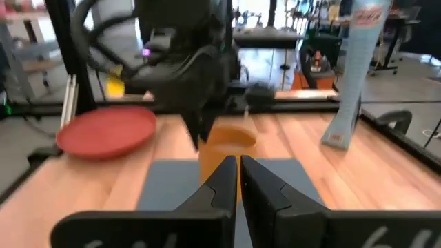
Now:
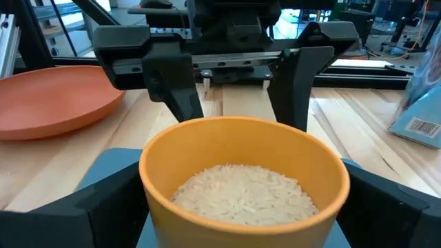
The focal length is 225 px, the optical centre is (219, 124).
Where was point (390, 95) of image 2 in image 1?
[329, 117]
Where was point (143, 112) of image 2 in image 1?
[168, 137]
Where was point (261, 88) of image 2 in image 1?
[243, 117]
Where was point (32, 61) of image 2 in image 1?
[83, 106]
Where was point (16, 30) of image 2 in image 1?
[77, 86]
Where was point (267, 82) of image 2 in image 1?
[247, 112]
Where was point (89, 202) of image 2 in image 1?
on the gripper
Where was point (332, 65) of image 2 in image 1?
[292, 97]
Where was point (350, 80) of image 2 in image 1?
[303, 108]
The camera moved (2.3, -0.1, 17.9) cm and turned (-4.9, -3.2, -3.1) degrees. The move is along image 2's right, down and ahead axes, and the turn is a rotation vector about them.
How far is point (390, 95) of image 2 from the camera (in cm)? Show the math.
Match in image 1: (329, 117)
Lens distortion: small
With the camera's turn undone = (329, 117) rotated by (4.9, 3.2, 3.1) degrees = (346, 104)
Shift in x = 346 - 390 = -44 px
Pixels from centre = 346 - 219 = 127 px
Depth = (focal length × move right - pixels from centre × move ahead) / shift = (225 × 2.3 - 127 × 17.9) / (-44) = (517.5 - 2273.3) / (-44) = -1755.8 / (-44) = 39.9 cm
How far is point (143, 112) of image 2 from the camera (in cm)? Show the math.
Match in image 1: (168, 137)
Lens distortion: small
With the camera's turn undone = (168, 137) rotated by (4.9, 3.2, 3.1) degrees = (181, 115)
Shift in x = 181 - 143 = 38 px
Pixels from centre = 181 - 219 = -38 px
Depth = (focal length × move right - pixels from centre × move ahead) / shift = (225 × 2.3 - (-38) × 17.9) / 38 = (517.5 - (-680.2)) / 38 = 1197.7 / 38 = 31.5 cm
